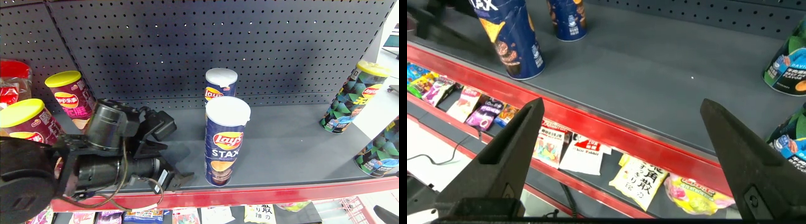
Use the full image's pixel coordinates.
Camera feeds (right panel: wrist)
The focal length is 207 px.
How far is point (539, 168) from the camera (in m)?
0.72
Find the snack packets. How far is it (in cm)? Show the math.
Pixel: (644, 177)
Edge pixels: (620, 169), (657, 191)
Span in the image = sqrt((657 - 620)**2 + (191 - 169)**2) = 43 px
Physical span ~ 12.6 cm
Depth = focal length * physical span / span in the image = 207 * 12.6 / 43 = 60.7 cm
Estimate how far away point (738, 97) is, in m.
0.30
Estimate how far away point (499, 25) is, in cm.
26.3
